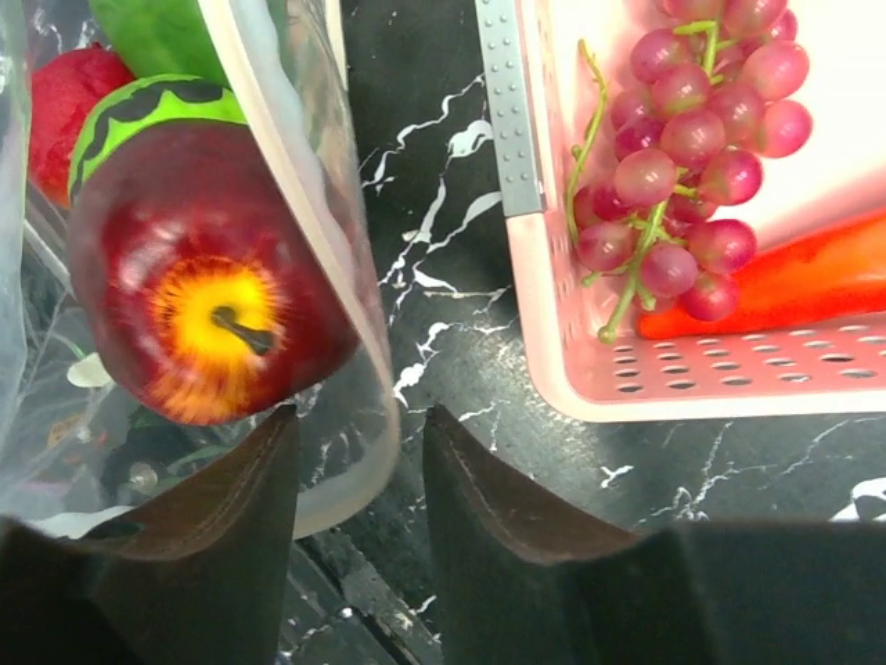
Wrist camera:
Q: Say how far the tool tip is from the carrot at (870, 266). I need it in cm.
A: About 17.3 cm.
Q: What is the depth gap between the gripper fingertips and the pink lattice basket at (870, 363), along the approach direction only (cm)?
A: About 2.1 cm.
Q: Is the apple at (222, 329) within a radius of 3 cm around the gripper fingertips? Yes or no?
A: No.
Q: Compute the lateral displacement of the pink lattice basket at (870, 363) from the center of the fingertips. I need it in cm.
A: Right 14.7 cm.
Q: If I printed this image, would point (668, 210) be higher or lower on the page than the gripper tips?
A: Higher.
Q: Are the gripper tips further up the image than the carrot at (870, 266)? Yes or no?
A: No.
